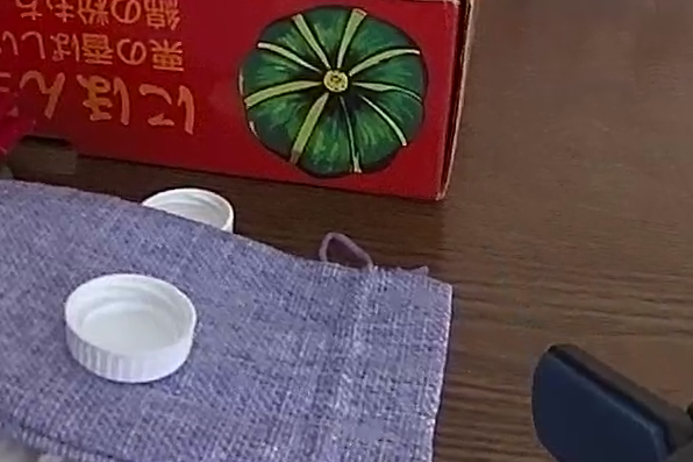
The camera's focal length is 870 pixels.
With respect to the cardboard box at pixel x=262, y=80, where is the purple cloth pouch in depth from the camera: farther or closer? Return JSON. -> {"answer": "closer"}
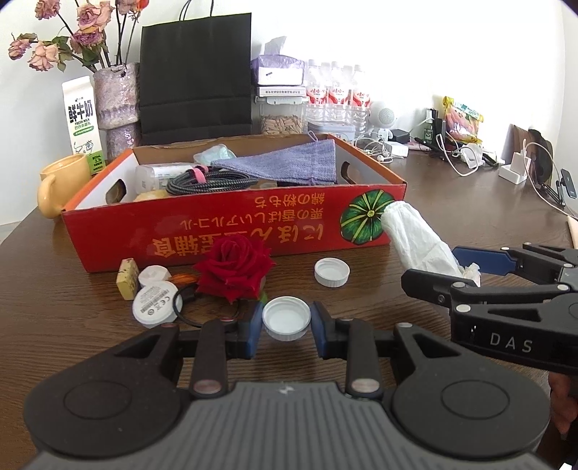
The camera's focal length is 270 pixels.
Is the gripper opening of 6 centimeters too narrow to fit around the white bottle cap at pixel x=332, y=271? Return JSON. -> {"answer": false}
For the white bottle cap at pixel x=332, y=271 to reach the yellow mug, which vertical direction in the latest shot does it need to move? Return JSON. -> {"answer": "up"}
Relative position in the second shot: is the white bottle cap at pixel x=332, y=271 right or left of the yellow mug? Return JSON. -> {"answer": "right"}
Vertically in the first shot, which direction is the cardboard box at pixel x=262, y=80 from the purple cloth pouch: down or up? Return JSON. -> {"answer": "up"}
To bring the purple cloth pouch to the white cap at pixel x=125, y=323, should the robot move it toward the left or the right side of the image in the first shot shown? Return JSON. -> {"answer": "left"}
